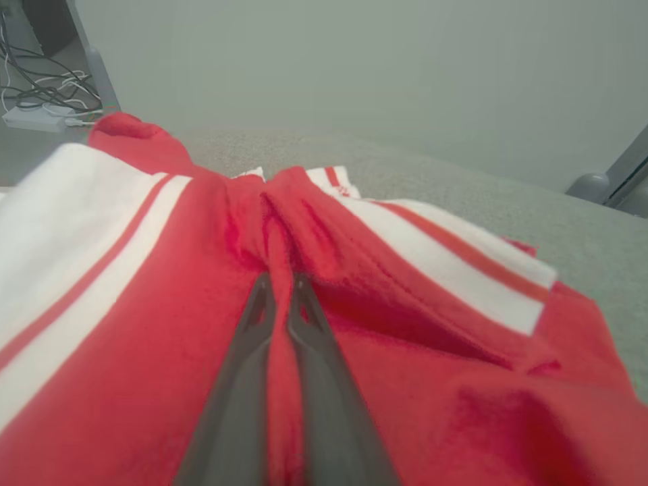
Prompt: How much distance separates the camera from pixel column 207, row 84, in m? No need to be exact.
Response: Looks like 0.63m.

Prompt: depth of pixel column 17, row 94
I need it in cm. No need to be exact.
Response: Pixel column 17, row 94 sits about 99cm away.

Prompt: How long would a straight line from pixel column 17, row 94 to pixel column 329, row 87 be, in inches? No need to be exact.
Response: About 45in.

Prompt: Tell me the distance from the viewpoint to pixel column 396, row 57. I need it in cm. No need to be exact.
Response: About 48cm.

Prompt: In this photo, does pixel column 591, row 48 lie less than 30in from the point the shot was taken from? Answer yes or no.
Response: yes

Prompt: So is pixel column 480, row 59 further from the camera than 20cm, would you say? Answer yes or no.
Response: yes

